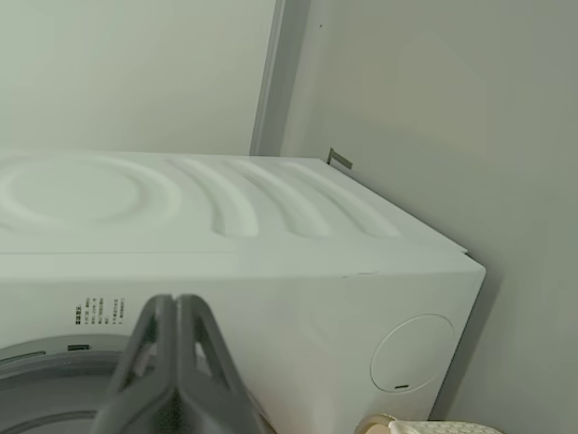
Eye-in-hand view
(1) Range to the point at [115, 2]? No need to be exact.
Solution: 83 centimeters
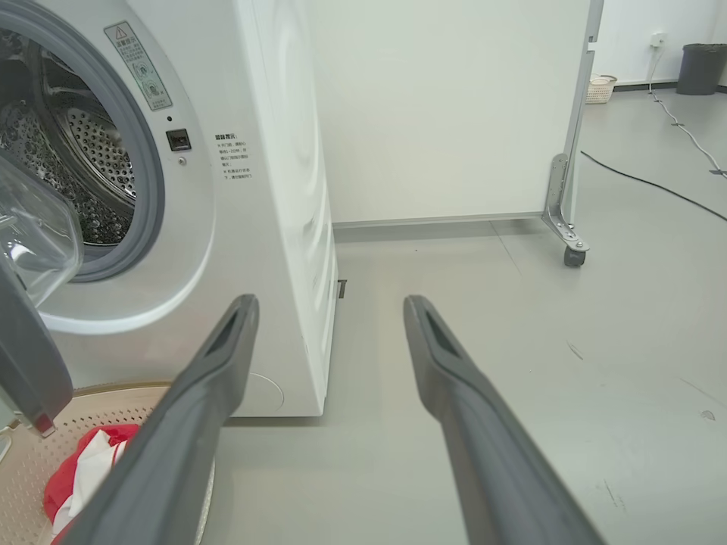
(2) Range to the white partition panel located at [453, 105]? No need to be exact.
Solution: 88 centimeters
